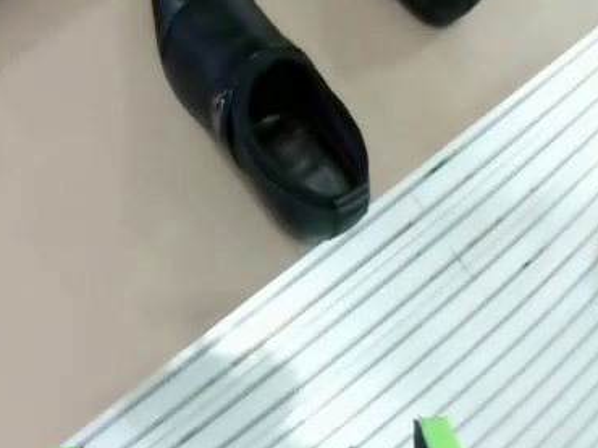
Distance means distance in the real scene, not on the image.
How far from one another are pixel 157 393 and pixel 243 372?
75 millimetres

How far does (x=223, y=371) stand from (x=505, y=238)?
1.496 ft

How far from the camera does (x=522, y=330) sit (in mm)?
732

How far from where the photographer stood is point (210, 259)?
1.530 feet

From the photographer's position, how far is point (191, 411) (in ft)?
1.52

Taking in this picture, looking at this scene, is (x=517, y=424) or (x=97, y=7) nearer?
(x=97, y=7)

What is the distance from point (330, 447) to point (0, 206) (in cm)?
42.7

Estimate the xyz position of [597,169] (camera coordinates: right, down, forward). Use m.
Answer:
(0.474, -0.095, 0.851)

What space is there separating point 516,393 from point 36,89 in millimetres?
653

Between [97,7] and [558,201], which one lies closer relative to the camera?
[97,7]

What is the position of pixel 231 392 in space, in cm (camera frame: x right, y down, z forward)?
(-5.6, 14.1, 47.7)

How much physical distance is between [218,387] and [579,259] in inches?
22.89

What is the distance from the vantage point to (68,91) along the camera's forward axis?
1.531 feet

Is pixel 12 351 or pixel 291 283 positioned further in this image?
pixel 291 283

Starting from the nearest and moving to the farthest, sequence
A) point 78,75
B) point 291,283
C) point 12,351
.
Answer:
point 12,351 → point 78,75 → point 291,283

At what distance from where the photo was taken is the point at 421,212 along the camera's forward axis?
578 mm

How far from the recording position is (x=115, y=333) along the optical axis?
445mm

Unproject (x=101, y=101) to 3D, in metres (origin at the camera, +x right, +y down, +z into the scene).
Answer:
(-0.165, -0.106, 0.470)

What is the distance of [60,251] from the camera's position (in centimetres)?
44.6

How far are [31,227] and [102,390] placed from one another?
14.6 cm

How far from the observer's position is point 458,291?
71.9 cm

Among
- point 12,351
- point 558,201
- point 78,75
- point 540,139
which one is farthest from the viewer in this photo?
point 558,201

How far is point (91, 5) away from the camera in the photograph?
1.589 feet
